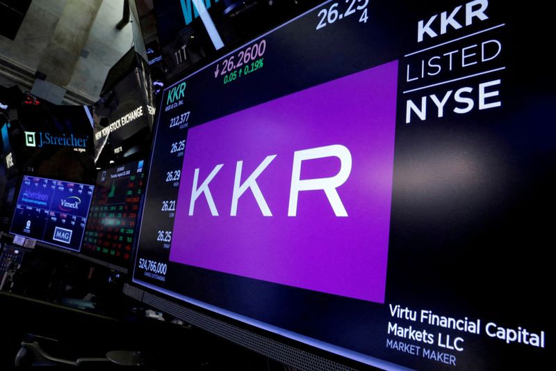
How far off is the surface at (x=313, y=249) from whoever took this picture?
[1] 3.6 feet
[2] 7.1 feet
Answer:
[1]
How far is the blue screen display at (x=52, y=211) from where the picture was taken?
[1] 9.3 feet
[2] 41.4 feet
[3] 19.7 feet
Answer:
[1]
Given the surface at (x=171, y=43) and the surface at (x=394, y=6), return the one farther from the camera.
[1] the surface at (x=394, y=6)
[2] the surface at (x=171, y=43)
Answer:
[2]
i need the depth for the large flat screen monitor at (x=114, y=214)
[1] 3.6 feet
[2] 7.4 feet
[3] 1.8 feet
Answer:
[2]
